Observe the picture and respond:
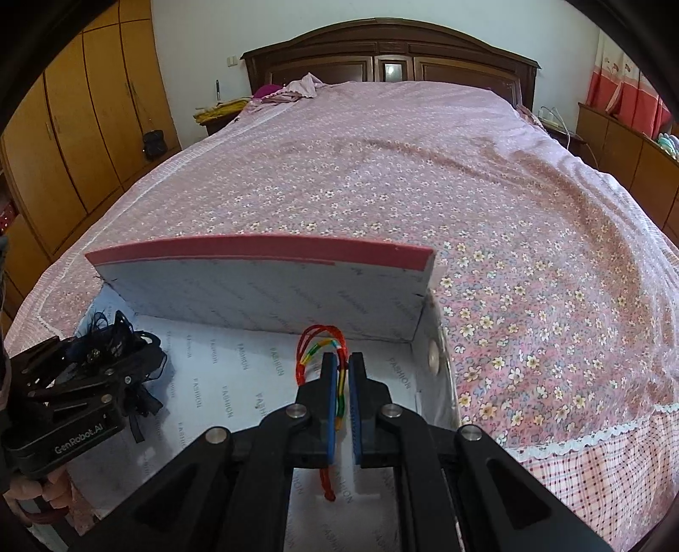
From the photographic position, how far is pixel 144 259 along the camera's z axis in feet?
0.457

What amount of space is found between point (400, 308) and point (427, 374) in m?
0.037

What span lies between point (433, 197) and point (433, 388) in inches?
10.08

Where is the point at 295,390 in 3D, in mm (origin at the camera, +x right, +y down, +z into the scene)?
(-27, 58, 149)

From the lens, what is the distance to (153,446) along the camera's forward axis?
0.122 metres

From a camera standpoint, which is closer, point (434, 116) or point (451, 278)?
point (451, 278)

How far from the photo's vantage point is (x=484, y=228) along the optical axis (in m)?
0.238

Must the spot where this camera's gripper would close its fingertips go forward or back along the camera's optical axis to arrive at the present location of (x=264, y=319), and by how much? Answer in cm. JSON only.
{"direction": "forward", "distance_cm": 4.2}

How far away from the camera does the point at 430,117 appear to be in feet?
2.062

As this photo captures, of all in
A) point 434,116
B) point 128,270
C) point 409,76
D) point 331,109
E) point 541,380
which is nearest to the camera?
point 541,380

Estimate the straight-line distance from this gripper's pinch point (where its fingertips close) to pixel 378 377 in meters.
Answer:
0.033

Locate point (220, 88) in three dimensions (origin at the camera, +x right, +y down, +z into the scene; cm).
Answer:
(-95.1, -162.9, 141.7)

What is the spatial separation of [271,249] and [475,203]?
0.273 m

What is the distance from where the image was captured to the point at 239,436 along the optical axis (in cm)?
6.5

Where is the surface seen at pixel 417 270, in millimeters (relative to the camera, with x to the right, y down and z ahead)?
(32, -10, 102)

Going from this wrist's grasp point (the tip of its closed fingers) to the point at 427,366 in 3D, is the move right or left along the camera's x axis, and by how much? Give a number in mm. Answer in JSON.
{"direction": "right", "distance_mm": 44}

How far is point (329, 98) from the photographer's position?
1.001 m

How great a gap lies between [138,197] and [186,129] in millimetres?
1998

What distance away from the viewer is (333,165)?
1.231 feet

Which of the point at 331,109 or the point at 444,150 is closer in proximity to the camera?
the point at 444,150

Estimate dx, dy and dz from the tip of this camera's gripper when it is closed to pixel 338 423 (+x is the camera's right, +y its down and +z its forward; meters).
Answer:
(-0.002, 0.034, 0.001)

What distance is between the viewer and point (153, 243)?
0.415 feet

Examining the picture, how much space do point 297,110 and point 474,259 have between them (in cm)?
110.1

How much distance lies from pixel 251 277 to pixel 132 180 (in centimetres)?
222.6

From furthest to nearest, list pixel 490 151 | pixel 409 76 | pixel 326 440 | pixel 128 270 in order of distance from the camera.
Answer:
pixel 409 76 > pixel 490 151 > pixel 128 270 > pixel 326 440

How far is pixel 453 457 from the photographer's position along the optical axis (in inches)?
2.28
